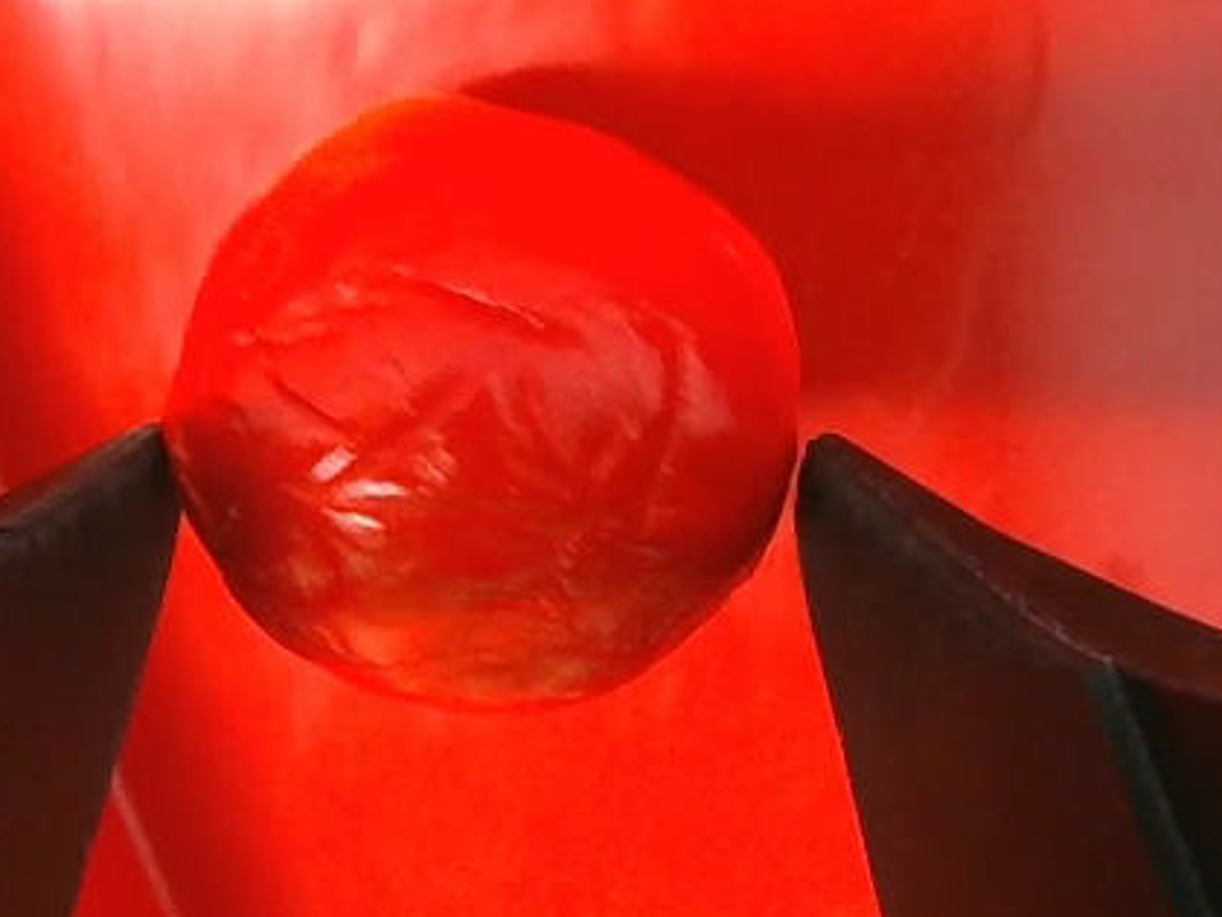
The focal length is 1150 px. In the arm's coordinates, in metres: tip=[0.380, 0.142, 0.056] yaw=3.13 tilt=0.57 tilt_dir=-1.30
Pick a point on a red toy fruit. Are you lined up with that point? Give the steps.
Red toy fruit: pixel (484, 394)
Where the gripper would land: (479, 459)
Error right in the image ≈ 0.007 m
Error up in the image ≈ 0.019 m
Image right, in the arm's axes = (cos(yaw), sin(yaw)) = (cos(3.13), sin(3.13)) = (-1.000, 0.012)
Image up, in the arm's axes = (-sin(yaw), cos(yaw)) = (-0.012, -1.000)
Move = error right * image right + error up * image up = 0.007 * (-1.000, 0.012) + 0.019 * (-0.012, -1.000) = (-0.007, -0.019) m
Target = tip + move = (0.380, 0.142) + (-0.007, -0.019) = (0.373, 0.123) m
Distance to move = sqrt((-0.007)^2 + (-0.019)^2) = 0.02025 m
Lined up (within 0.02 m)? 0.02025 >= 0.02, so no
